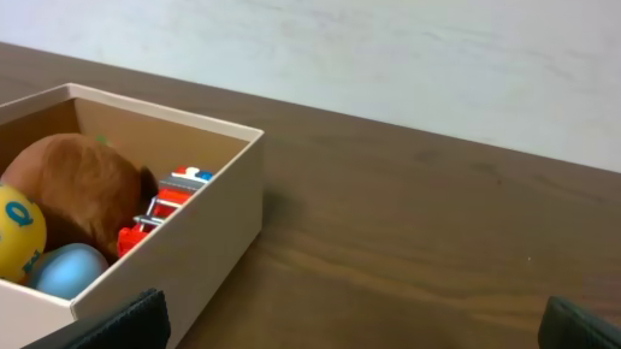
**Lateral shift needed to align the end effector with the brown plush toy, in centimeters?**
Just about 17.9 cm left.

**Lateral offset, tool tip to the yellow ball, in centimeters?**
Maybe 18.1 cm left.

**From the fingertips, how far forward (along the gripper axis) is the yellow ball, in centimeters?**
Estimated 10.4 cm.

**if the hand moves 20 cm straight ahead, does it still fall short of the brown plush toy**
Nope

